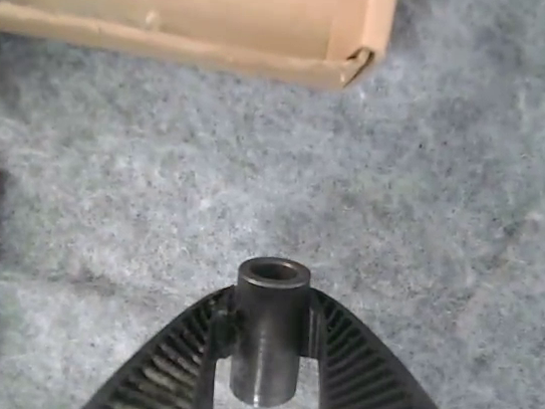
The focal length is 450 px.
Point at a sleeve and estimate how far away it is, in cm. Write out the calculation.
Position in the image: (272, 330)
Edge pixels: (269, 406), (276, 258)
Apparent size = sqrt((276 - 269)^2 + (406 - 258)^2) = 148 px
Physical size: about 3.9 cm
Distance = focal length * physical size / apparent size = 450 * 3.9 / 148 = 11.9 cm
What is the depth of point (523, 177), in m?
0.140
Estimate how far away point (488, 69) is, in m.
0.137
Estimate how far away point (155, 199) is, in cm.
14.5
